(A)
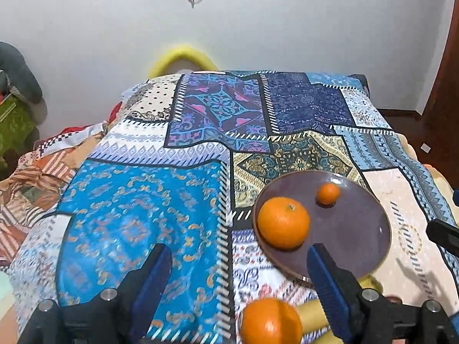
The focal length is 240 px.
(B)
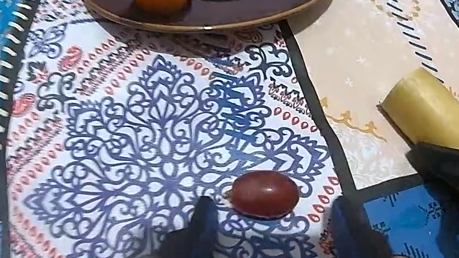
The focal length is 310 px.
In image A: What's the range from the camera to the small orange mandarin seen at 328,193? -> 12.3 in
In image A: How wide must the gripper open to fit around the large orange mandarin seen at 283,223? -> 2.5 in
